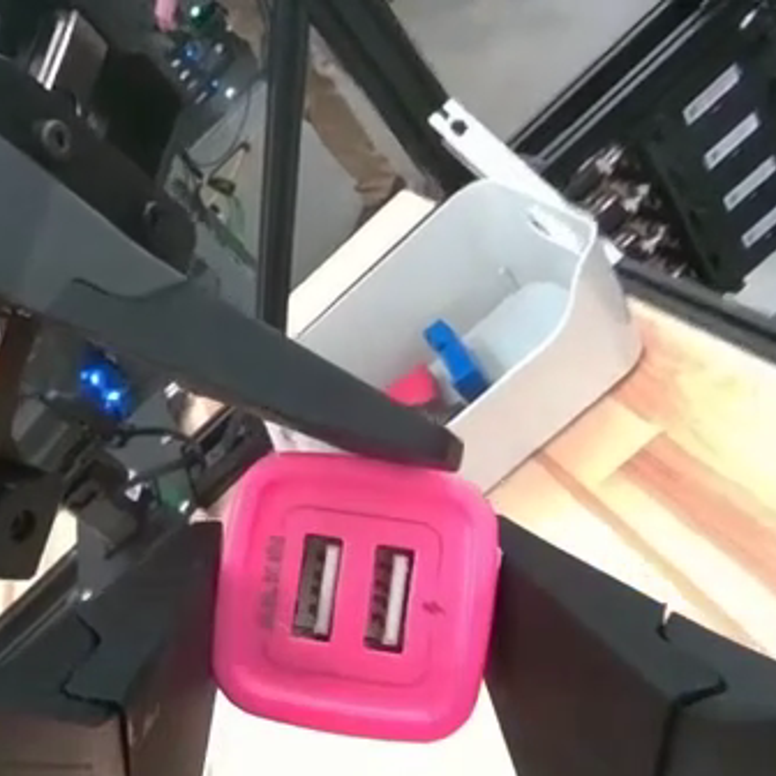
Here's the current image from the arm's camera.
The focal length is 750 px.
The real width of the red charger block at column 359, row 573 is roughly 3.3 centimeters.
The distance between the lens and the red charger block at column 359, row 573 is 9.3 centimeters.
